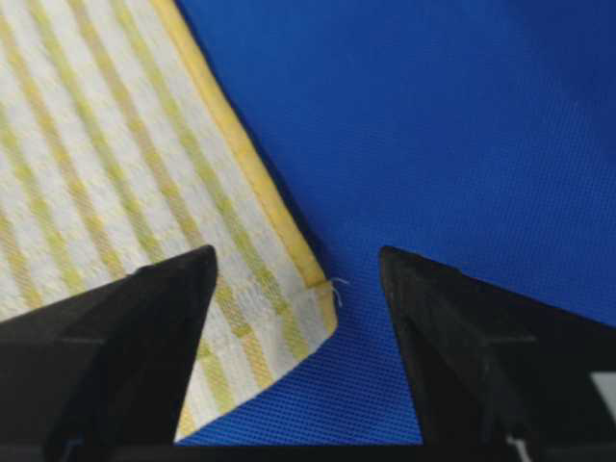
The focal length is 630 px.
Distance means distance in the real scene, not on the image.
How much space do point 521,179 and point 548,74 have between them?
0.040 metres

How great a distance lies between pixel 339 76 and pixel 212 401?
0.391ft

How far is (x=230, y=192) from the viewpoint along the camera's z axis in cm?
20.7

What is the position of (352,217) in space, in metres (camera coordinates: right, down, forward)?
(0.016, -0.008, 0.209)

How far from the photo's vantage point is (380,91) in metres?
0.220

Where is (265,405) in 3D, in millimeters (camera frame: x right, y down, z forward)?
(-12, 52, 197)

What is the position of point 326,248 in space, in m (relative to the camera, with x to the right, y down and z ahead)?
(0.008, 0.003, 0.207)

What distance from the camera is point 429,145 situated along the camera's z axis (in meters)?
0.214

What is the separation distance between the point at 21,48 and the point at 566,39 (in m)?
0.194

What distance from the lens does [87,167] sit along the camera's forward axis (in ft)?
0.689

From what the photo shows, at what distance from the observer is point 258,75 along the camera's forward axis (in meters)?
0.224

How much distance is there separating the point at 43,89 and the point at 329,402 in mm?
145

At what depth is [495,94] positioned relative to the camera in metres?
0.217

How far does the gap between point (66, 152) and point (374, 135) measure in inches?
4.13

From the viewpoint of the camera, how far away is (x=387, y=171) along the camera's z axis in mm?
212

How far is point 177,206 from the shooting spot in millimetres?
206

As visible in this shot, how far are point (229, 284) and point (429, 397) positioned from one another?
8.8 cm

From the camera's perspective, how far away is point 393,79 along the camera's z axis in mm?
221
